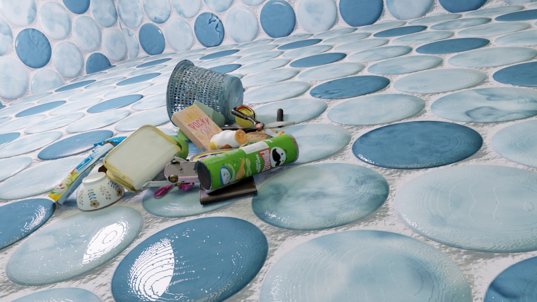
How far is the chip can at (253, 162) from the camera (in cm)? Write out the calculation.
Edge pixels: (198, 178), (297, 147)
Physical size across the view ≈ 23.1 cm
Size in the image = √((297 − 198)² + (178 − 147)²) = 104 px
Focal length ≈ 440 px
Depth = focal length × physical size ÷ size in the image = 440 × 23.1 ÷ 104 = 97.7 cm
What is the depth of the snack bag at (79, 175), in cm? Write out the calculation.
Edge pixels: (107, 142), (53, 201)
Physical size across the view ≈ 20.2 cm
Size in the image = √((107 − 53)² + (201 − 142)²) = 80 px
Depth = focal length × physical size ÷ size in the image = 440 × 20.2 ÷ 80 = 111.1 cm
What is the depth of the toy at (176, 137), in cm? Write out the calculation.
Edge pixels: (98, 167), (188, 152)
Physical size across the view ≈ 24.3 cm
Size in the image = √((188 − 98)² + (167 − 152)²) = 91 px
Depth = focal length × physical size ÷ size in the image = 440 × 24.3 ÷ 91 = 117.5 cm
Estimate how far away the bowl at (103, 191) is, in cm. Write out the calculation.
Edge pixels: (76, 191), (124, 191)
Physical size across the view ≈ 11.5 cm
Size in the image = 124 − 76 = 48 px
Depth = focal length × physical size ÷ size in the image = 440 × 11.5 ÷ 48 = 105.4 cm
